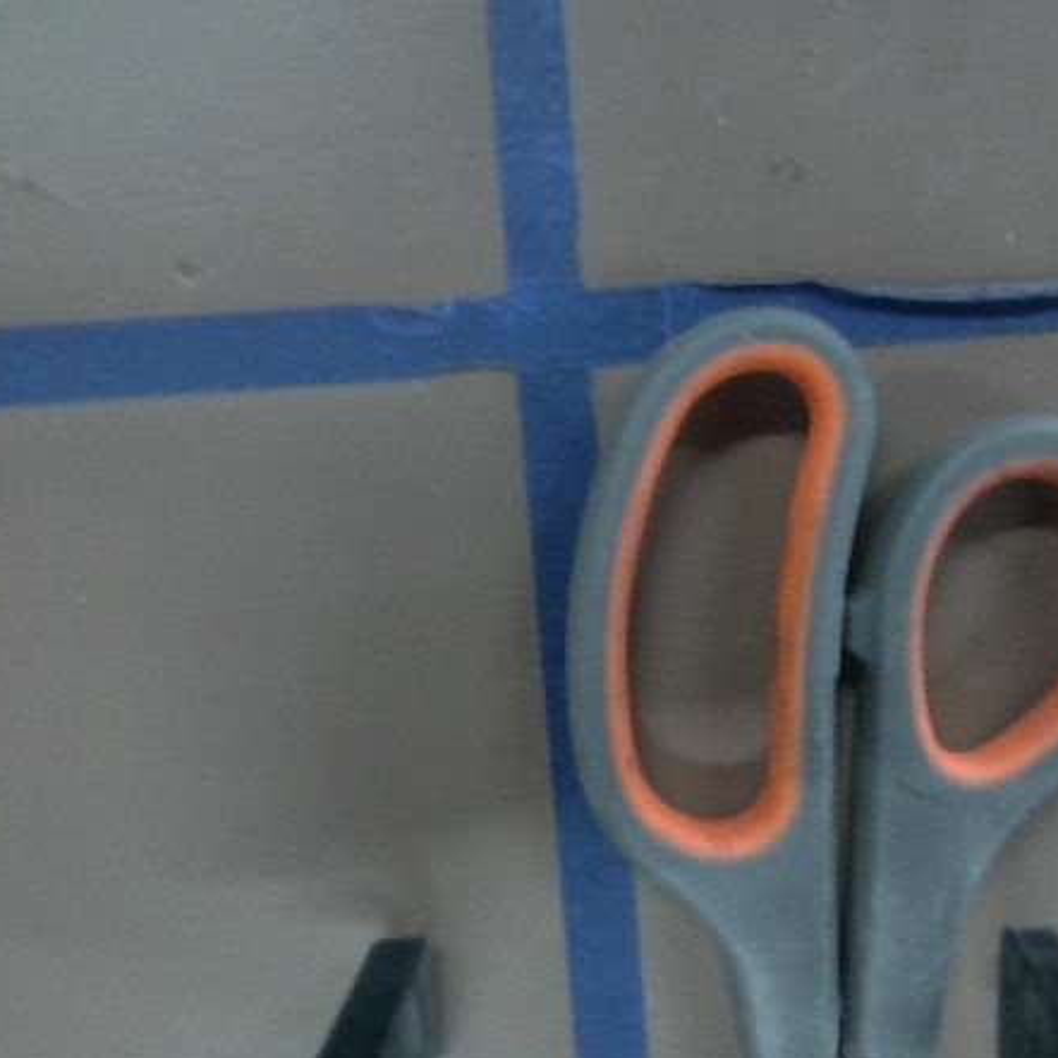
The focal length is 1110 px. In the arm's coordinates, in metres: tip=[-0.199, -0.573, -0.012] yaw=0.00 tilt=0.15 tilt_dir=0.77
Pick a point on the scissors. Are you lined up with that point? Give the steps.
Scissors: pixel (831, 908)
Spot straight below the gripper: (710, 978)
Offset right in the image ≈ 0.012 m
Offset up in the image ≈ 0.016 m
Image right, in the arm's axes = (cos(yaw), sin(yaw)) = (cos(0.00), sin(0.00)) = (1.000, 0.000)
Image up, in the arm's axes = (-sin(yaw), cos(yaw)) = (0.000, 1.000)
Move = offset right * image right + offset up * image up = 0.012 * (1.000, 0.000) + 0.016 * (0.000, 1.000) = (0.012, 0.016) m
Goal = tip + move = (-0.199, -0.573) + (0.012, 0.016) = (-0.187, -0.557) m
Distance to move = sqrt(0.012^2 + 0.016^2) = 0.02000 m
Lined up (within 0.02 m)? 0.02000 >= 0.02, so no
